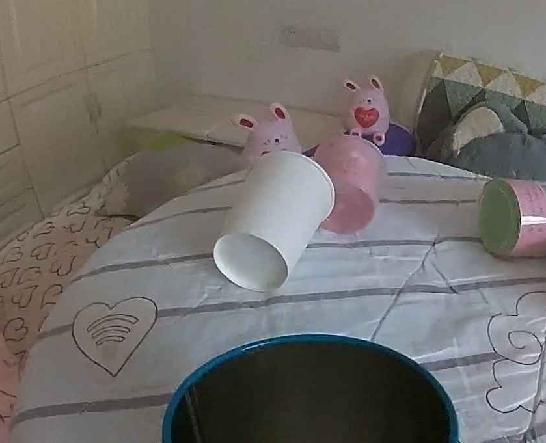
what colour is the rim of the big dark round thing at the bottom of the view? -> its rim is blue.
Distance to the pink cup @ (x=349, y=187) exceeds distance to the white cup @ (x=274, y=222) by how much? -> About 5.2 cm
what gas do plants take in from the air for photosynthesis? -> carbon dioxide
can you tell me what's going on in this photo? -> a white cup, a pink cup and a pink and green one lie on their sides on a pale striped fabric surface, with two pink bunny-eared toys behind them and a dark round thing with a coloured rim up close.
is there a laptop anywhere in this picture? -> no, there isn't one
